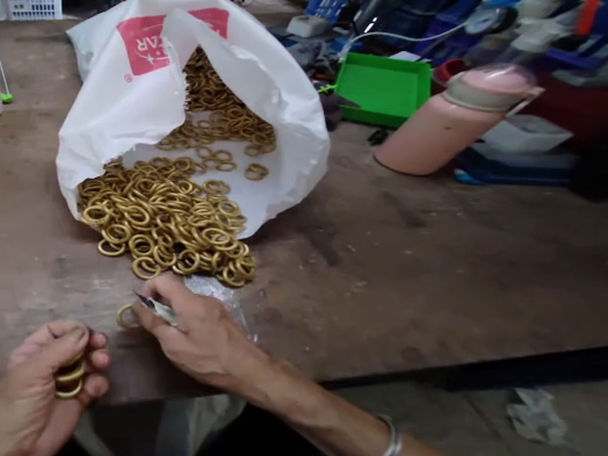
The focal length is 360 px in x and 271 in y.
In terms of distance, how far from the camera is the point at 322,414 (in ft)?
0.98

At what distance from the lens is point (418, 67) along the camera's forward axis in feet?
2.93

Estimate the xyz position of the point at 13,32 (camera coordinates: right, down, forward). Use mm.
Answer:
(-656, -672, 661)

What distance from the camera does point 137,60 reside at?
44.3cm

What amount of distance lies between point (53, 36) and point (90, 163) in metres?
0.76

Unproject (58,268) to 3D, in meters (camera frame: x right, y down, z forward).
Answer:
(-0.234, 0.069, 0.339)

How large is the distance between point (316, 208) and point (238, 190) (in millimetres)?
100

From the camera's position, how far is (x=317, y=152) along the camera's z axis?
0.41 metres

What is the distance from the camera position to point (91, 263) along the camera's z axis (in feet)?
1.19

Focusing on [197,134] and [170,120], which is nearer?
[170,120]

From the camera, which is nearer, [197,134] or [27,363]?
[27,363]

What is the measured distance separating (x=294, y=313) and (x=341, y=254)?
0.12 metres

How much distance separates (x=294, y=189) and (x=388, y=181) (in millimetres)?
256

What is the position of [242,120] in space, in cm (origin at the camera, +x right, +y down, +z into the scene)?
(-7.8, -23.3, 63.0)

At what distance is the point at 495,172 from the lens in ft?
2.41

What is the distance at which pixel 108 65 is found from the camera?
41.1cm

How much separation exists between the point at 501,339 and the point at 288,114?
34.5 cm

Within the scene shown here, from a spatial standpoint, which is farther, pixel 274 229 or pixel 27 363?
pixel 274 229

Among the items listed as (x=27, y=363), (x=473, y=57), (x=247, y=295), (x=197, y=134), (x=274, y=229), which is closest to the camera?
(x=27, y=363)

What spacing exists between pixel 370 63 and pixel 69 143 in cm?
68.7

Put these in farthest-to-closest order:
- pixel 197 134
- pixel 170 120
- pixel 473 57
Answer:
1. pixel 473 57
2. pixel 197 134
3. pixel 170 120

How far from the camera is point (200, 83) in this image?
635mm

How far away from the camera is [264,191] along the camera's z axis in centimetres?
54.8
